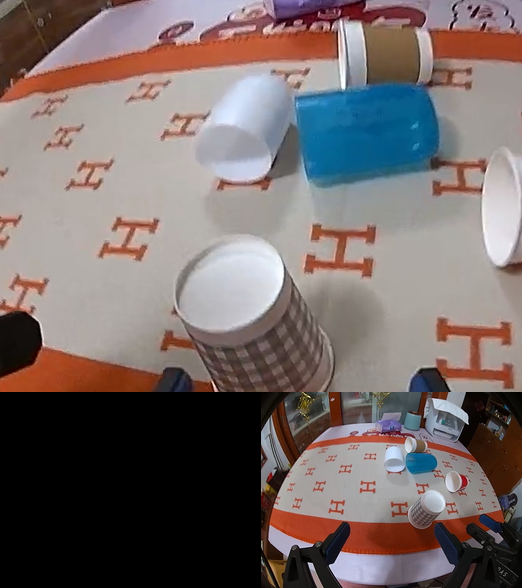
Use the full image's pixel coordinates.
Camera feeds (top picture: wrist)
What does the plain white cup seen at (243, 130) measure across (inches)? ~2.4 inches
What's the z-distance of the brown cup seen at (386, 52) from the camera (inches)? ~15.3 inches
